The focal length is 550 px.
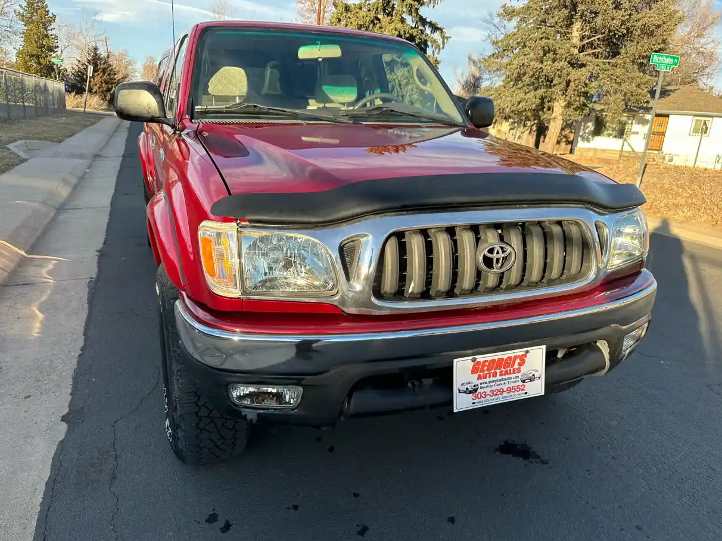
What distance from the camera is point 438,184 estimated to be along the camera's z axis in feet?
6.16

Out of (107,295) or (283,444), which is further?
(107,295)

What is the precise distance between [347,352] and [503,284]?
646mm

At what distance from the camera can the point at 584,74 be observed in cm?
2222

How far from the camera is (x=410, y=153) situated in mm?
2282

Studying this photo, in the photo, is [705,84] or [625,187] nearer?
[625,187]

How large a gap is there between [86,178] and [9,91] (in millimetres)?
11540

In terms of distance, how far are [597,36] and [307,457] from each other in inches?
955

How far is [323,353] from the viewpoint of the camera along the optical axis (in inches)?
68.3

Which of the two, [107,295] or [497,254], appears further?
[107,295]

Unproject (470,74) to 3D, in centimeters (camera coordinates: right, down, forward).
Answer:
(1160, -2074, 5793)

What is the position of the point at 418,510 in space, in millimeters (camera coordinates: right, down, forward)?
(230, 960, 2191)

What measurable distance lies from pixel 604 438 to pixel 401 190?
1.78m

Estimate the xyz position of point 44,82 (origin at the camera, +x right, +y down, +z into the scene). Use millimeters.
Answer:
(-14886, -8866, 25964)

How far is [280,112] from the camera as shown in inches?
117

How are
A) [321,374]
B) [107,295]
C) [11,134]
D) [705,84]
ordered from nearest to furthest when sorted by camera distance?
[321,374]
[107,295]
[11,134]
[705,84]

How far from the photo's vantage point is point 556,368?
83.7 inches

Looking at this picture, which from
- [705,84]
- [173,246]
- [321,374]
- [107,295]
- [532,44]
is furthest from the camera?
[705,84]

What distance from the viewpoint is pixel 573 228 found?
210 centimetres

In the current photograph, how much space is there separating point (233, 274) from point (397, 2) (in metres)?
26.4

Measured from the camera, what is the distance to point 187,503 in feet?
7.16

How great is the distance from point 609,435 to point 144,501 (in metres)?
2.18

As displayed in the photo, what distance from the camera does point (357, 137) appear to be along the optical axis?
2.54 m
